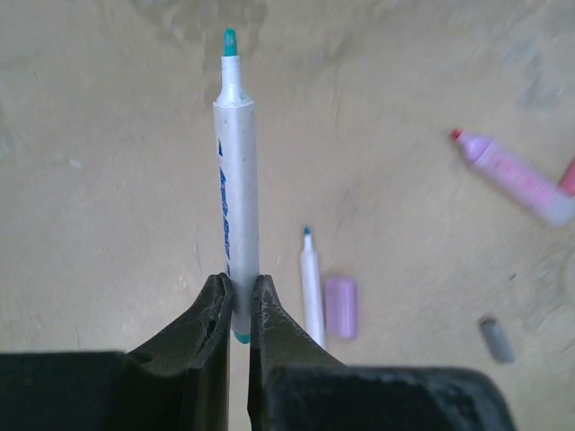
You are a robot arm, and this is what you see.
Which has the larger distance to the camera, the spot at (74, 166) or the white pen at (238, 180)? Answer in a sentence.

Between the spot at (74, 166) and the white pen at (238, 180), the greater distance from the camera belongs to the spot at (74, 166).

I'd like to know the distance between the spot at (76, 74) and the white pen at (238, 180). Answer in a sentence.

The real-world distance between the spot at (76, 74) and the white pen at (238, 180) is approximately 23.6 cm.

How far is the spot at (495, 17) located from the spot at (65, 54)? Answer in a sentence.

The spot at (65, 54) lies at a distance from the spot at (495, 17) of about 32.9 cm.

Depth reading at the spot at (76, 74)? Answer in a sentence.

The camera is separated from the spot at (76, 74) by 28.1 cm.

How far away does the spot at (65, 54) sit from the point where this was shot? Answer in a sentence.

Measured from the camera, the spot at (65, 54) is 28.1 cm away.

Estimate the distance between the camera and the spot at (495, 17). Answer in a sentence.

Measured from the camera, the spot at (495, 17) is 30.5 cm away.

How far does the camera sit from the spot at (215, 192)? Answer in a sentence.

Relative to the camera, the spot at (215, 192) sits at a depth of 28.4 cm.

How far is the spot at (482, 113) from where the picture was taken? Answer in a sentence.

The camera sees the spot at (482, 113) at a depth of 30.0 cm.

